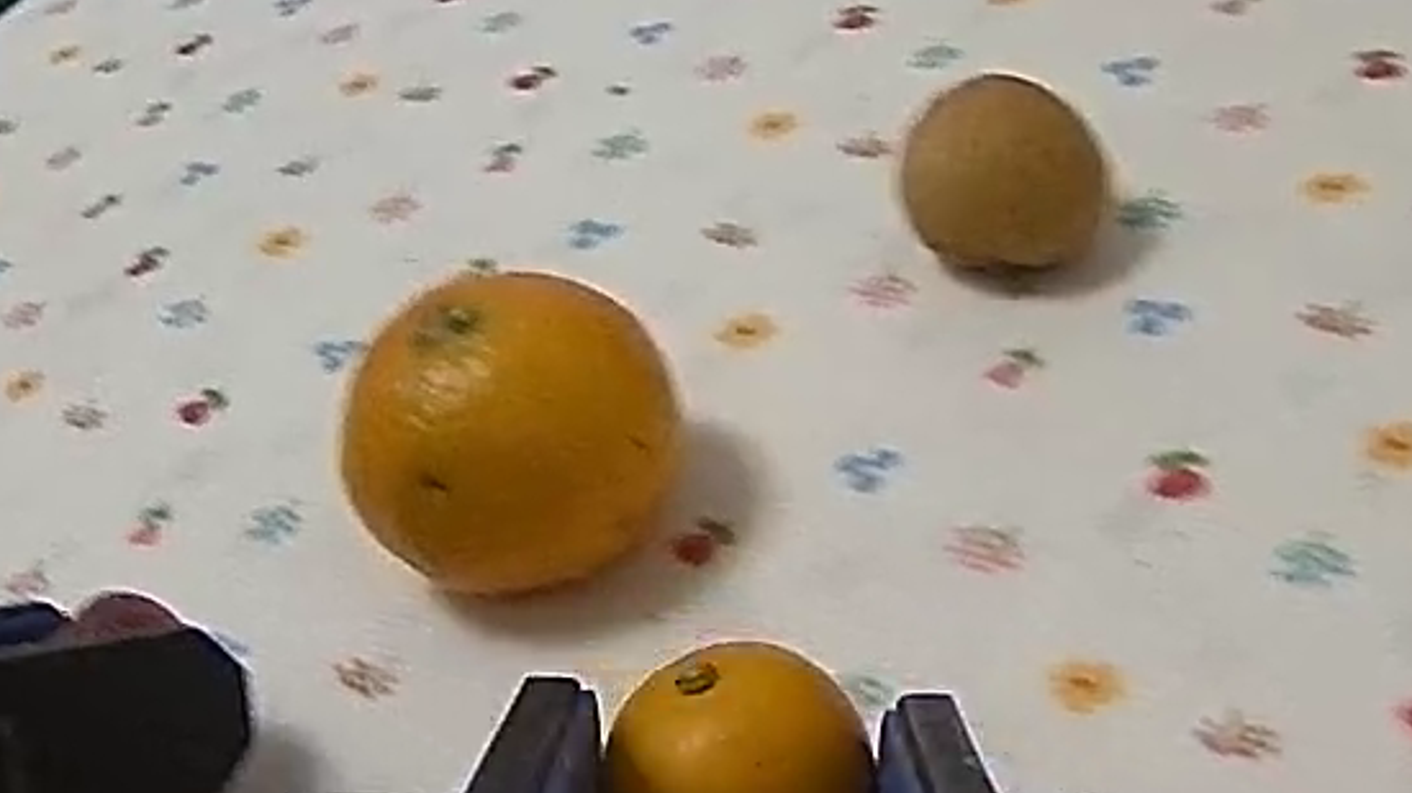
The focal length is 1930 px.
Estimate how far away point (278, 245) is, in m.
0.307
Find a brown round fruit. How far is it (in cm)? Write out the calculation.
Position in the image: (1007, 175)
Endpoints: (971, 79), (1040, 286)
Size in the image = sqrt((1040 - 971)**2 + (286 - 79)**2) = 218 px
Physical size ~ 2.9 cm
Distance = focal length * physical size / size in the image = 1930 * 2.9 / 218 = 25.7 cm
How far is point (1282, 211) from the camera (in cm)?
25.2
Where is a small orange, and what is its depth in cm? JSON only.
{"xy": [738, 786], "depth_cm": 12.9}
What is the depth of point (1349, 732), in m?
0.183
